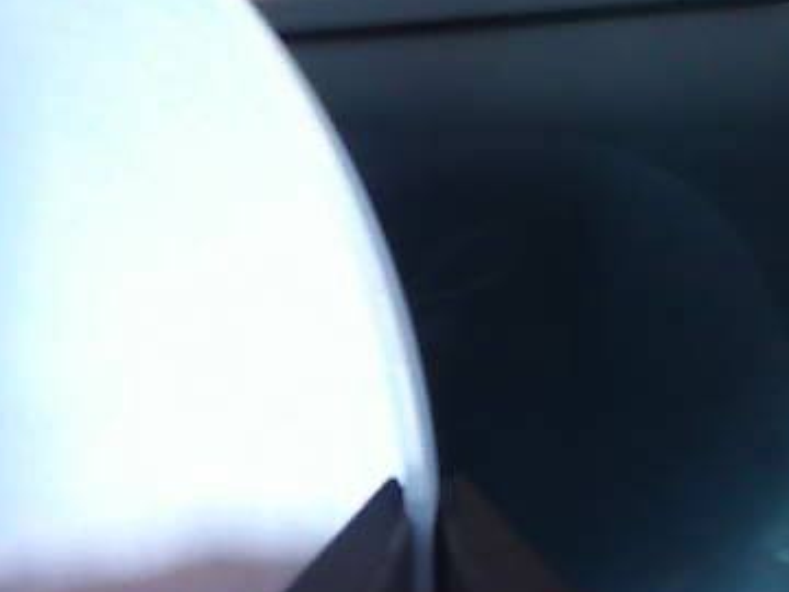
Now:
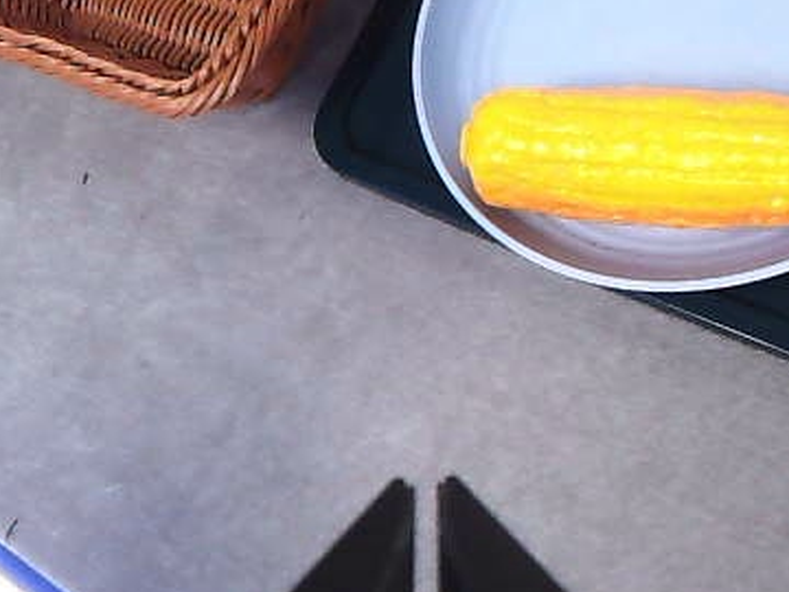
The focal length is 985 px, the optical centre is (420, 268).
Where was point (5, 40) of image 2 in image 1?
out of view
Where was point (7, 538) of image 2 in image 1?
out of view
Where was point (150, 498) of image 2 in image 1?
out of view
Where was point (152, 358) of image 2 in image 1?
out of view
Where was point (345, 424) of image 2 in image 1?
out of view
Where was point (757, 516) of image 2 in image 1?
out of view
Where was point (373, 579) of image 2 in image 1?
on the gripper
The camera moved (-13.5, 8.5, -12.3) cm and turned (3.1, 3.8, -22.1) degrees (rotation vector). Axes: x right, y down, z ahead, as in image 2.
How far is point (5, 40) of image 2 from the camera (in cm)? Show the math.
Same point in image 1: out of view, so can't triangulate
Depth ≈ 41.3 cm
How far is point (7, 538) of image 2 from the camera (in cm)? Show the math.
Same point in image 1: out of view, so can't triangulate
Depth ≈ 40.6 cm
